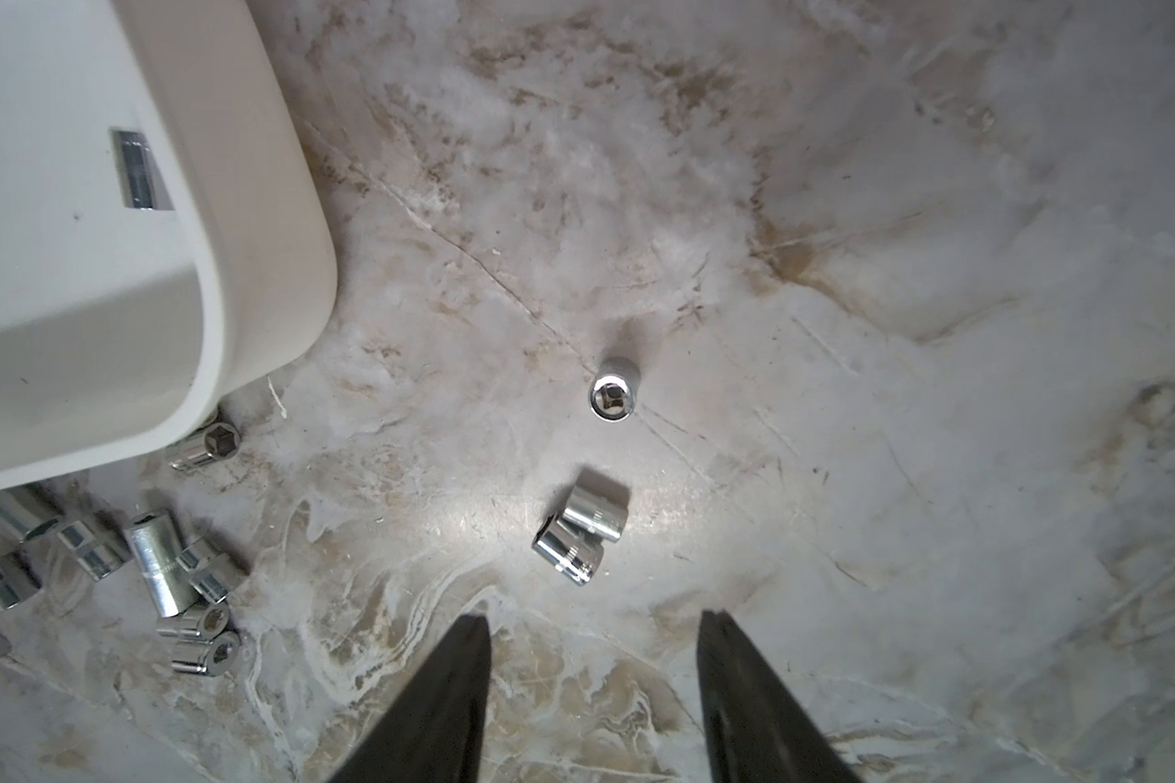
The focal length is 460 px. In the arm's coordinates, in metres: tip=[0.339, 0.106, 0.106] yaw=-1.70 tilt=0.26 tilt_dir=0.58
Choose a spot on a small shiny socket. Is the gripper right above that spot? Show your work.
Small shiny socket: pixel (571, 550)
Spot straight below the gripper: (640, 448)
Error right in the image ≈ -0.025 m
Error up in the image ≈ -0.037 m
Image right, in the arm's axes = (cos(yaw), sin(yaw)) = (cos(-1.70), sin(-1.70)) = (-0.129, -0.992)
Image up, in the arm's axes = (-sin(yaw), cos(yaw)) = (0.992, -0.129)
Move = error right × image right + error up × image up = -0.025 × (-0.129, -0.992) + (-0.037) × (0.992, -0.129) = (-0.033, 0.030) m
New position = tip + move = (0.339, 0.106) + (-0.033, 0.030) = (0.306, 0.136) m
Length of the move = √((-0.033)² + 0.030²) = 0.045 m
Lined up (within 0.02 m)? 0.045 ≥ 0.02, so no
